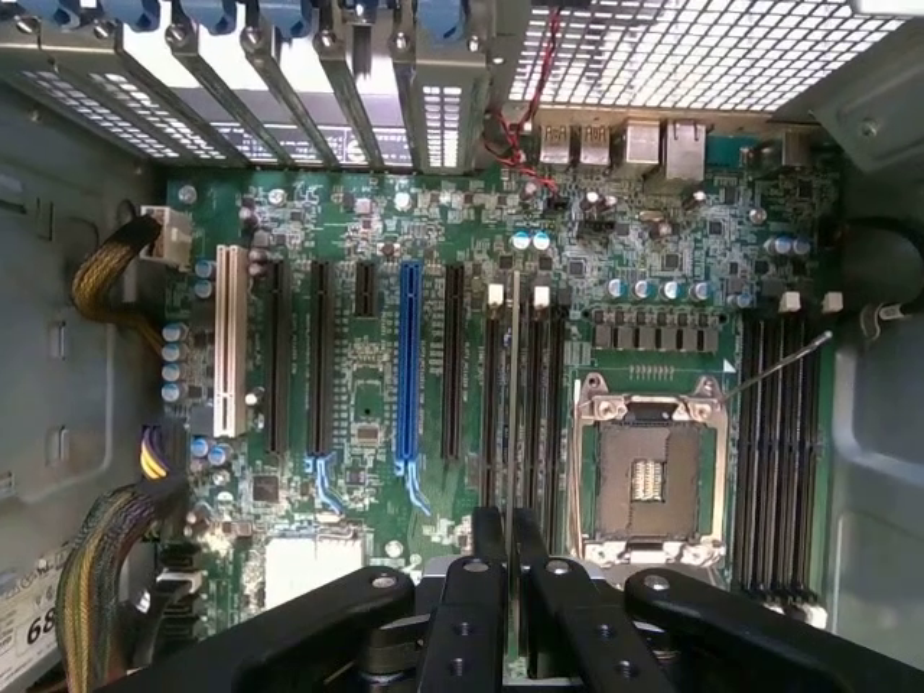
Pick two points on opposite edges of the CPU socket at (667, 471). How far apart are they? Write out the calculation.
True size ≈ 7.6 cm
Opposite edges: (572, 468), (725, 473)
Size in pixels = √((725 − 572)² + (473 − 468)²) = 153 px
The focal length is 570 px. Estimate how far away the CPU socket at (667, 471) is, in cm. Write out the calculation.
Depth = focal length × true size / size in pixels = 570 × 7.6 / 153 = 28.3 cm
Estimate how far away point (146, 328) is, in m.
0.26
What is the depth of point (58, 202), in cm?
20.4
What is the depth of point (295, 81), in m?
0.18
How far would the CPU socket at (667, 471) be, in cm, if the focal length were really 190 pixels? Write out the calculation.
Depth = focal length × true size / size in pixels = 190 × 7.6 / 153 = 9.4 cm
